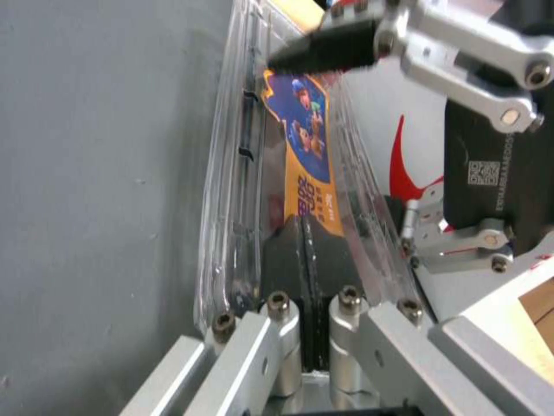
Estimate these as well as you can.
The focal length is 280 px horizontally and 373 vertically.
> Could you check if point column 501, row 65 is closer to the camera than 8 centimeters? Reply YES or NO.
NO
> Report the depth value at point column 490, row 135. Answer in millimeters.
approx. 122 millimeters
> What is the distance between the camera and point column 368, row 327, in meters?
approx. 0.079 meters
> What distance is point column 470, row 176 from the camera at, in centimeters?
approx. 13.6 centimeters
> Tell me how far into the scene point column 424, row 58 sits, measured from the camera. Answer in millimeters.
approx. 110 millimeters
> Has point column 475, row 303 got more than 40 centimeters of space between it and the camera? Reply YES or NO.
NO
